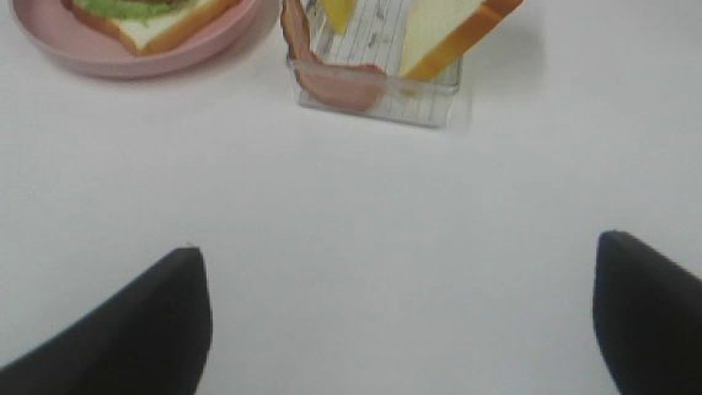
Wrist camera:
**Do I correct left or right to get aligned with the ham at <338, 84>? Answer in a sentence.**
The side of the gripper that the ham at <338, 84> is on is the left.

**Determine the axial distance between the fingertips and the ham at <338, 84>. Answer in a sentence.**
The forward offset of the ham at <338, 84> from the gripper's fingertips along the approach axis is 34.6 cm.

